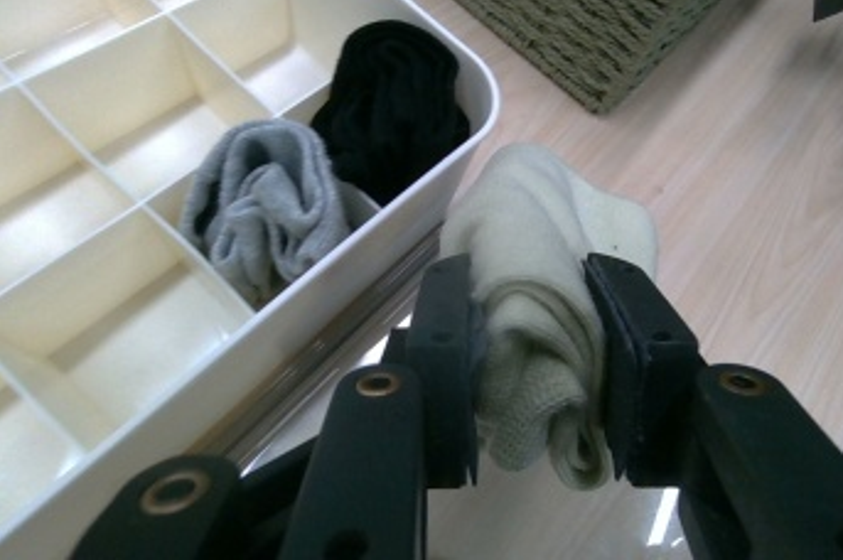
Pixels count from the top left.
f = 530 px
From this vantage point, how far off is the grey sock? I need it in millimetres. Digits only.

162

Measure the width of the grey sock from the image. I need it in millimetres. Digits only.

49

